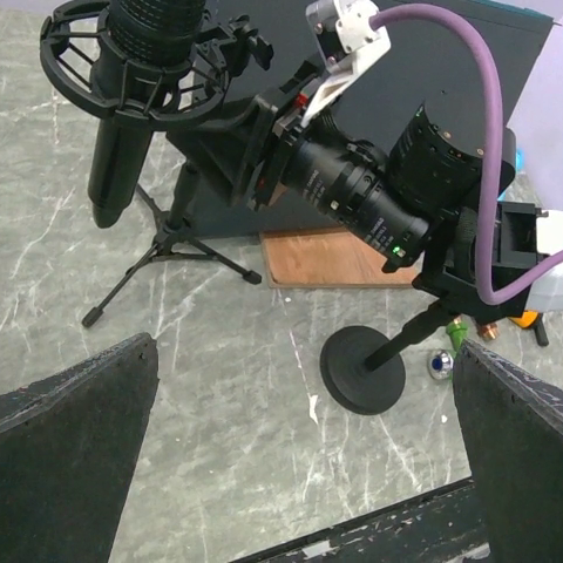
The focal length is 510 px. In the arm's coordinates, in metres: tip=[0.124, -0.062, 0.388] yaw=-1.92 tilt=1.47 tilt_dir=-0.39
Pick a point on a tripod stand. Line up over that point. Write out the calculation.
Tripod stand: at (173, 225)
Going straight down, the gripper lands at: (129, 517)
Gap right in the picture ≈ -0.023 m (measured parallel to the ground, though from here the point appears right of the landing spot)
Gap up in the picture ≈ 0.259 m
Picture right, in the arm's axes = (cos(yaw), sin(yaw)) = (cos(-1.92), sin(-1.92)) = (-0.342, -0.940)
Picture up, in the arm's axes = (-sin(yaw), cos(yaw)) = (0.940, -0.342)
Move = gap right × picture right + gap up × picture up = -0.023 × (-0.342, -0.940) + 0.259 × (0.940, -0.342) = (0.251, -0.067) m
Goal = tip + move = (0.124, -0.062) + (0.251, -0.067) = (0.375, -0.129) m
Distance to move = √(0.251² + (-0.067)²) = 0.260 m
Already lined up (within 0.02 m)? 0.260 ≥ 0.02, so no
